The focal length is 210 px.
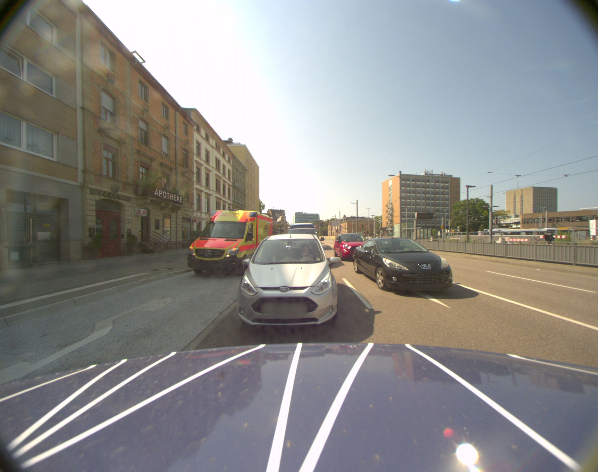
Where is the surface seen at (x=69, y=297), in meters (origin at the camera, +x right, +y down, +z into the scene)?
(-5.48, 1.41, 4.99)

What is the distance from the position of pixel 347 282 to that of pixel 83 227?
15.8m

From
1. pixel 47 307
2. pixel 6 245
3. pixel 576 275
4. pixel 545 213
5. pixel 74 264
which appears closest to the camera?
pixel 47 307

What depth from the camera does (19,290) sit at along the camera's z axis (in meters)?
5.98

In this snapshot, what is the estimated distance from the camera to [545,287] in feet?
20.7

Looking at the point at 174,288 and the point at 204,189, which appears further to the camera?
the point at 204,189

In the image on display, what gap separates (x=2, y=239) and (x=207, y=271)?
33.8 feet

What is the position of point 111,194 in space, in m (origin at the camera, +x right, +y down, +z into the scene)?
(-12.89, -2.99, 14.31)

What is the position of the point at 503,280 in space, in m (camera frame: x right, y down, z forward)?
(7.09, 1.48, 7.33)

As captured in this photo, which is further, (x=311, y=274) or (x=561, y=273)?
(x=561, y=273)

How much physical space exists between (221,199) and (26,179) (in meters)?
23.4

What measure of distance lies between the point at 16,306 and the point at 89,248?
10747 millimetres

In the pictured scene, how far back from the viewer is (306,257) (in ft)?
16.5

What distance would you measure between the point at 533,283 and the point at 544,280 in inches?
44.9

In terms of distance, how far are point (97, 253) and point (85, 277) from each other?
694 centimetres

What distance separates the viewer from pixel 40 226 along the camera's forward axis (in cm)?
1114

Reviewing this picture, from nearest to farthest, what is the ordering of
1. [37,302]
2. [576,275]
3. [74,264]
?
[37,302] → [576,275] → [74,264]

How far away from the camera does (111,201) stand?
14455 millimetres

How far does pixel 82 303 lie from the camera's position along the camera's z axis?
4516 millimetres

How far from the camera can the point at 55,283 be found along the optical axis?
6.81 m

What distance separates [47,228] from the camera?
1143 cm

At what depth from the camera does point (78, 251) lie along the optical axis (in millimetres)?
12447

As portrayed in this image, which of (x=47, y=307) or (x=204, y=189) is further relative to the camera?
(x=204, y=189)
